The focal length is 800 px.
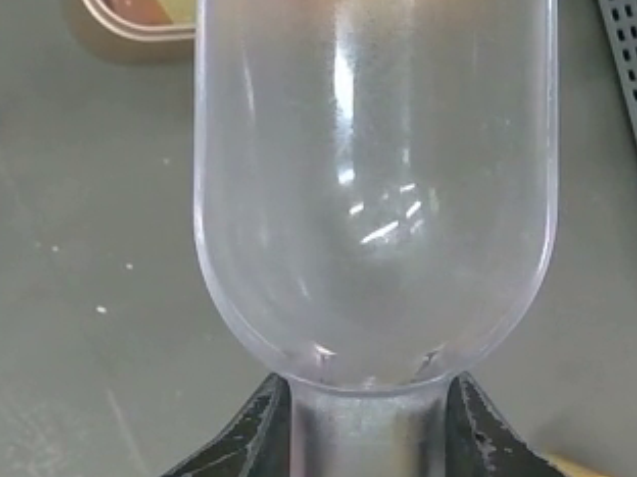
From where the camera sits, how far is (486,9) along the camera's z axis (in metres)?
0.128

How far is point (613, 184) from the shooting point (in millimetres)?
424

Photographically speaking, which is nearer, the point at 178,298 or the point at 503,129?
the point at 503,129

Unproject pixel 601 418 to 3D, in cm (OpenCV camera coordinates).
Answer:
(15.7, 10.0, 42.7)

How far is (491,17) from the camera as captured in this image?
0.418 ft

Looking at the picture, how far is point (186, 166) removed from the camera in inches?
13.54

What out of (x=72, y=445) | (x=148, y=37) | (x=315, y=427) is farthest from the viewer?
(x=72, y=445)

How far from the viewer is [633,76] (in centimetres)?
39.7

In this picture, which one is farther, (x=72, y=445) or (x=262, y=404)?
(x=72, y=445)

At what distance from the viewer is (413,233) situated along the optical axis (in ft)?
0.397

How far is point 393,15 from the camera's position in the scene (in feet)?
0.422

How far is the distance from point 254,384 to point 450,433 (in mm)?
248

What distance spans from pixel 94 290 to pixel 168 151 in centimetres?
6.4

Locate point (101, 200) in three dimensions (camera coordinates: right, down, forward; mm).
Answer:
(-87, -15, 332)

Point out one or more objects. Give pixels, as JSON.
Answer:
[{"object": "clear plastic scoop", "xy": [374, 133]}]

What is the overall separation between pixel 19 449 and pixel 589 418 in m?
0.285

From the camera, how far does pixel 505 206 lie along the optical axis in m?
0.121
